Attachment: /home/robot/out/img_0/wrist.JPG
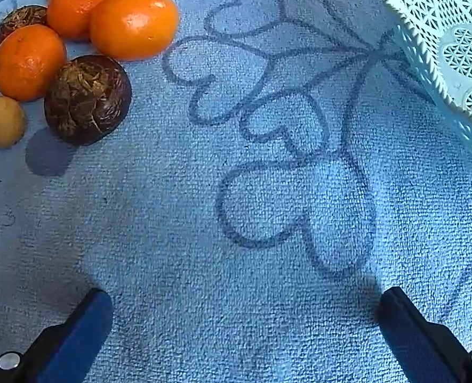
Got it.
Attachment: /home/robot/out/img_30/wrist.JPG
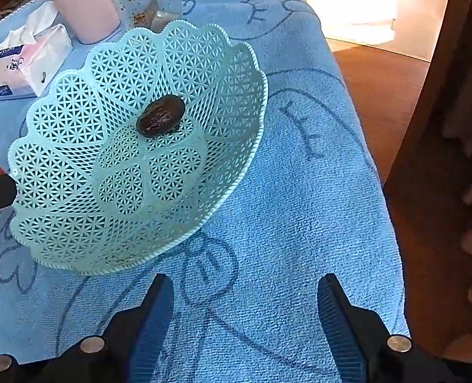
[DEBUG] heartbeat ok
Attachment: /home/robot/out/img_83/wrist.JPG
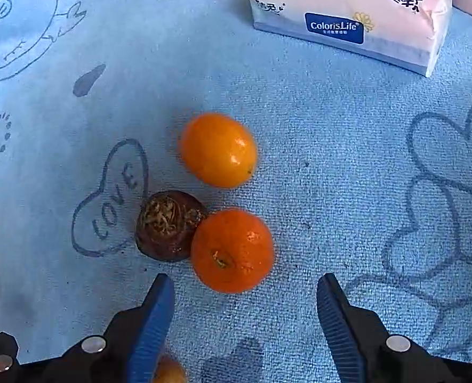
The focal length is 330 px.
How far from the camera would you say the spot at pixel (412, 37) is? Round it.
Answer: 15 cm or so.
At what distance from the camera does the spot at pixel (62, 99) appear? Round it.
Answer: It's 26 cm away.
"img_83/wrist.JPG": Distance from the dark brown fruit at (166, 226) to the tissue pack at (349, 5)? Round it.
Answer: roughly 16 cm
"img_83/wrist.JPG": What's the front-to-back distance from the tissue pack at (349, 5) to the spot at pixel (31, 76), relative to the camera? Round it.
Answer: The gap is 14 cm.
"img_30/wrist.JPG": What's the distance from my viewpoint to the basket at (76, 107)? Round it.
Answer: The camera is 27 cm from the basket at (76, 107).
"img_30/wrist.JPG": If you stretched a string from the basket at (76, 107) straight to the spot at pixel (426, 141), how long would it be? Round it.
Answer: ~105 cm
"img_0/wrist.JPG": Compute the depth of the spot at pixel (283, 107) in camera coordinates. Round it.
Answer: Approximately 13 cm.
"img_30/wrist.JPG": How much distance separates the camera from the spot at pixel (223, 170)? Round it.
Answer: It's roughly 22 cm from the lens.
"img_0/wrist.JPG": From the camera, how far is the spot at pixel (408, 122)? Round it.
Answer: About 13 cm.
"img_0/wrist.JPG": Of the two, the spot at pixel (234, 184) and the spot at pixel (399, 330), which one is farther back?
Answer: Probably the spot at pixel (234, 184).
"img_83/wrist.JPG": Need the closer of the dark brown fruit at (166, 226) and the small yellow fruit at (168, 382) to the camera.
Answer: Pretty sure it's the small yellow fruit.
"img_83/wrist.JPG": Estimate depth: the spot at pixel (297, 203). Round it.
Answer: Maybe 17 cm.
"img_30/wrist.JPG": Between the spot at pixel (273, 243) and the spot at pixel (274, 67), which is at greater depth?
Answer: the spot at pixel (274, 67)
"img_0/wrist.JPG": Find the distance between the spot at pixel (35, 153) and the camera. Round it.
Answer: The camera is 13 cm from the spot at pixel (35, 153).
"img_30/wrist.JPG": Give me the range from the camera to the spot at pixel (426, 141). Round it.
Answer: Looks like 97 cm.
